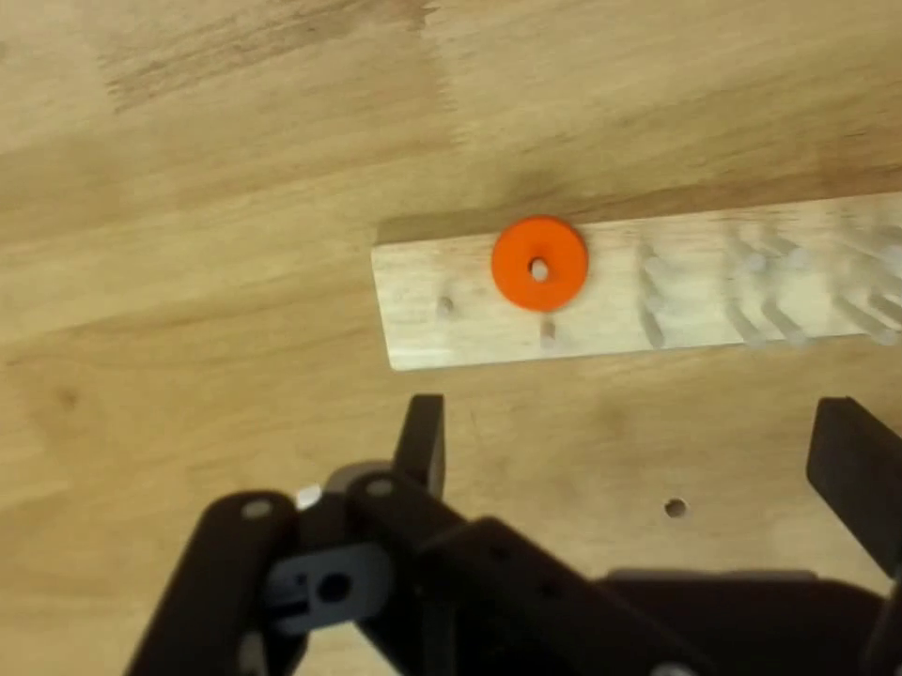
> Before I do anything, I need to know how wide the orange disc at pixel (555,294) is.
About 37 mm
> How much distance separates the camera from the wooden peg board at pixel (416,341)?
About 289 mm
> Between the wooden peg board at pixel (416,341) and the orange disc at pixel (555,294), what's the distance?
About 64 mm
